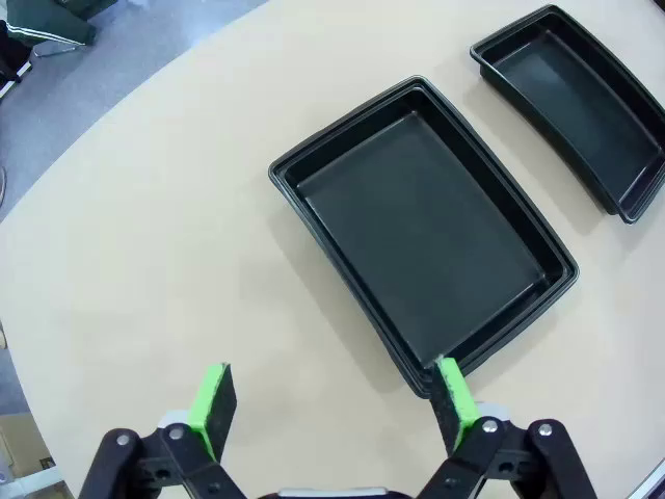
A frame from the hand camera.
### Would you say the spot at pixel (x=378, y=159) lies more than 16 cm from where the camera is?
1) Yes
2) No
1) Yes

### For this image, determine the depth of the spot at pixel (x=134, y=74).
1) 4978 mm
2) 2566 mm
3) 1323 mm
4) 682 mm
3) 1323 mm

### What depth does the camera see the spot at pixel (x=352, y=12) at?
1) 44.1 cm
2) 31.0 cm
2) 31.0 cm

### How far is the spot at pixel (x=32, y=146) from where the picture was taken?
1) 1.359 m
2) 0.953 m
1) 1.359 m

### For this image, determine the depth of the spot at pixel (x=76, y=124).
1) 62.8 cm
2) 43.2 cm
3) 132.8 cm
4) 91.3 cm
3) 132.8 cm

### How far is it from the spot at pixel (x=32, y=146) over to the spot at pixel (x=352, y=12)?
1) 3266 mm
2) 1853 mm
2) 1853 mm

